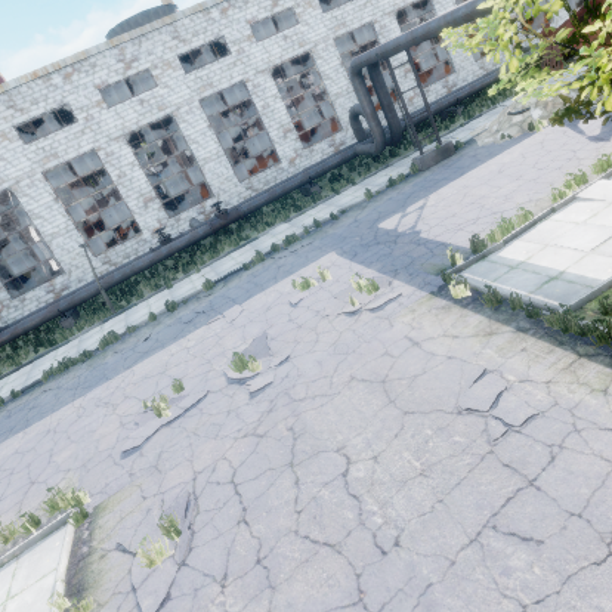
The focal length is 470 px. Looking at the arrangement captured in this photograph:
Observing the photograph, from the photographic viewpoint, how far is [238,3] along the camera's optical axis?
2402 centimetres

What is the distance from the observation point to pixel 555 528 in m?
5.53

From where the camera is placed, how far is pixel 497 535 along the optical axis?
5734 mm

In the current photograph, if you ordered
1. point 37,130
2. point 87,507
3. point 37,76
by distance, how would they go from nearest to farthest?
point 87,507, point 37,76, point 37,130

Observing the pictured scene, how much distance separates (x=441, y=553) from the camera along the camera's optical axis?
5.84m

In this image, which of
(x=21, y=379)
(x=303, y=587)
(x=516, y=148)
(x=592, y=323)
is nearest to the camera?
(x=303, y=587)

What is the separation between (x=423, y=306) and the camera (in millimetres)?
10417

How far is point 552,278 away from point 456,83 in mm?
25660

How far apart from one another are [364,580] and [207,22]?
1041 inches

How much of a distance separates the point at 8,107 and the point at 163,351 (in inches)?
664

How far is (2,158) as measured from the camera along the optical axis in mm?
22411

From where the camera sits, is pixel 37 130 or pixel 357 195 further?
pixel 37 130

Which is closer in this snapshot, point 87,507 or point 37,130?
point 87,507

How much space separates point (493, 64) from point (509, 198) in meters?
22.9

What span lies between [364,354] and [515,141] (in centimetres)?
1272

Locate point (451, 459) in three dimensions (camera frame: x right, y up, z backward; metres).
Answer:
(1.97, -2.01, -6.84)

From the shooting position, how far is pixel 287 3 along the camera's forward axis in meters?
24.9

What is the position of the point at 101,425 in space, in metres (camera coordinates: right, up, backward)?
(-5.10, -2.85, -12.16)

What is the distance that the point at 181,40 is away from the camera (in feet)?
77.4

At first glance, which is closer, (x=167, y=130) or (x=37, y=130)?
(x=37, y=130)

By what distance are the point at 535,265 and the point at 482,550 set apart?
6206 mm

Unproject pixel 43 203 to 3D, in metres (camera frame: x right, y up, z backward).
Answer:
(-13.61, 5.42, -23.64)

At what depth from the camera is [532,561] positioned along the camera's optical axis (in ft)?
17.6
